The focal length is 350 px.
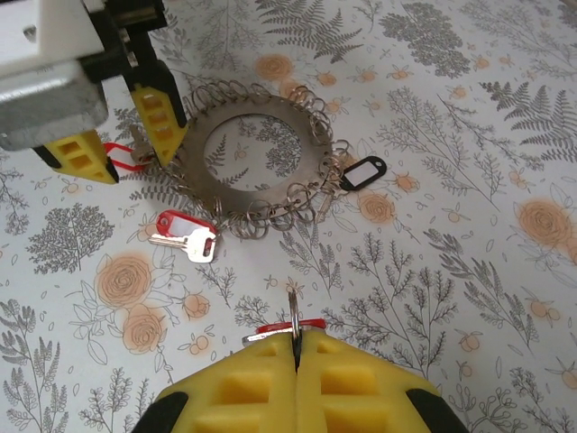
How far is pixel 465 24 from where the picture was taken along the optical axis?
41.3cm

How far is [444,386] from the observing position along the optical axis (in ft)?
0.761

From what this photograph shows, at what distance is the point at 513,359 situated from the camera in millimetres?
241

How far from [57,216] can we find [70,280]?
5.8 cm

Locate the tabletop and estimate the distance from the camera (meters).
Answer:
[469, 271], 0.270 meters

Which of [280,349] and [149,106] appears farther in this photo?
[149,106]

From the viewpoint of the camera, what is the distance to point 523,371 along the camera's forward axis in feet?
0.780

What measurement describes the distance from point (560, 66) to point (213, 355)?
46.0 centimetres

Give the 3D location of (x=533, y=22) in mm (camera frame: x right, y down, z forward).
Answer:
(292, -234, 420)

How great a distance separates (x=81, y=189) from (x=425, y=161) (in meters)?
0.298

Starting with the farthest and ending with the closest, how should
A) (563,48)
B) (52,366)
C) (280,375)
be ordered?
(563,48), (52,366), (280,375)

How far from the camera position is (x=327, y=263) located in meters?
0.269

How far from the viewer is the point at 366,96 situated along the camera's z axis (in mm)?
351

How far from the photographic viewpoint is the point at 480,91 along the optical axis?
0.361 meters

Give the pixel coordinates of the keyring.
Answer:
(261,191)

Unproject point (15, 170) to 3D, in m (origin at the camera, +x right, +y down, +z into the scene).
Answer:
(-0.235, -0.039, 0.297)

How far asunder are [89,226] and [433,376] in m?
0.276

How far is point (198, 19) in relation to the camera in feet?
1.310

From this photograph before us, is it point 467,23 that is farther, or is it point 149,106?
point 467,23
